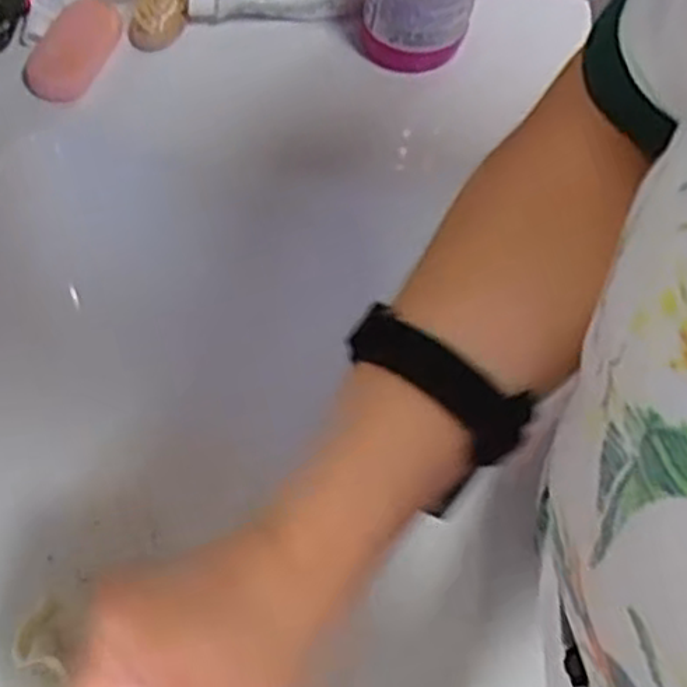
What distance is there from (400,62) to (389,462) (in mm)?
391

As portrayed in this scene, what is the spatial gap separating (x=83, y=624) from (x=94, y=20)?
427mm

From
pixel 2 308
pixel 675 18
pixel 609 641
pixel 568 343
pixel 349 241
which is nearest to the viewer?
pixel 609 641

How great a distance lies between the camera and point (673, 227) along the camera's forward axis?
0.215 m

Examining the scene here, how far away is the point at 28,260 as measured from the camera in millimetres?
560

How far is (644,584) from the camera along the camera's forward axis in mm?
224

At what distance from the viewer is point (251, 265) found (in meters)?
0.609

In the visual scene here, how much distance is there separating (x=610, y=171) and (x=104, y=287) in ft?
1.144

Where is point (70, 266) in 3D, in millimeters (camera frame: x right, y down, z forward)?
(-188, -53, 570)

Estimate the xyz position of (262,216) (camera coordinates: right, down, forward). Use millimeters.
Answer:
(-61, -91, 616)

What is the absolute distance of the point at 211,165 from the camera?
2.014 feet

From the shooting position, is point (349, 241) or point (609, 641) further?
point (349, 241)

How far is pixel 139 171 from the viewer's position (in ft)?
1.965

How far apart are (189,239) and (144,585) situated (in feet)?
1.095

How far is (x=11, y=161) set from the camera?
0.569 meters

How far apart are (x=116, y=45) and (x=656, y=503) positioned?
1.731 ft

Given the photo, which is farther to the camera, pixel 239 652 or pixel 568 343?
pixel 568 343

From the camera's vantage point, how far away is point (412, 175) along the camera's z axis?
0.633m

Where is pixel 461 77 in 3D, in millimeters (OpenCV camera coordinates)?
(79, -191, 644)

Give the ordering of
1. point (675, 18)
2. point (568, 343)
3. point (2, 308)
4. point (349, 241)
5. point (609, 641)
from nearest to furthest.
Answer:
point (609, 641) → point (675, 18) → point (568, 343) → point (2, 308) → point (349, 241)

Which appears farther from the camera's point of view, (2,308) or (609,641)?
(2,308)

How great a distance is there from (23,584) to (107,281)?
0.211 meters

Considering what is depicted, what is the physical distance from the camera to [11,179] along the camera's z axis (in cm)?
56.6
